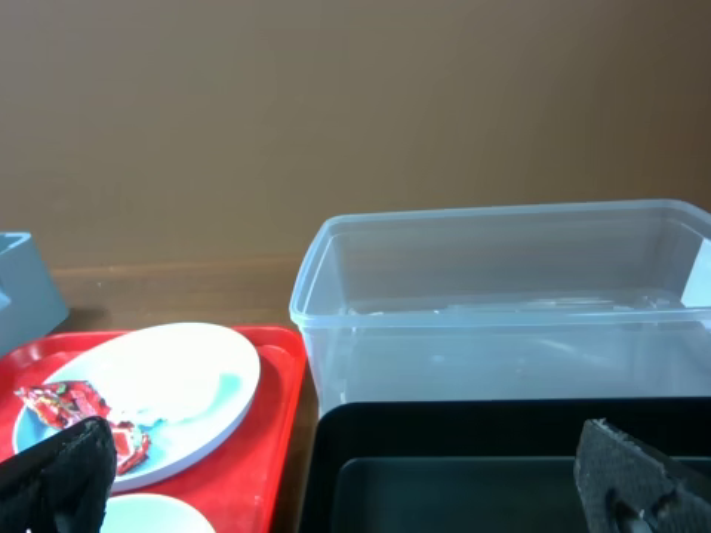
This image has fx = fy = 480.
Please tell me whether pixel [452, 213] or pixel [168, 94] is farther from the camera. Answer in a sentence.

The farther one is pixel [168, 94].

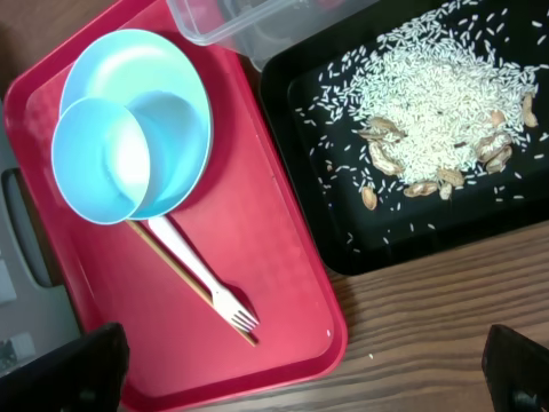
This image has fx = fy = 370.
Please tell me whether pixel [273, 386] or pixel [85, 340] is farther from the camera. Answer in a sentence.

The farther one is pixel [273, 386].

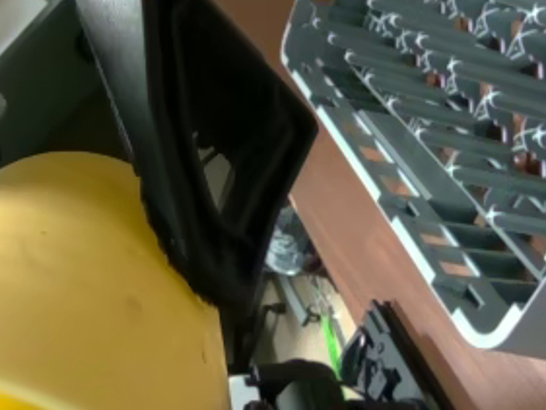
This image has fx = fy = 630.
Please tell me whether pixel [350, 352] or pixel [469, 41] is farther from the camera. Answer in a sentence.

The farther one is pixel [350, 352].

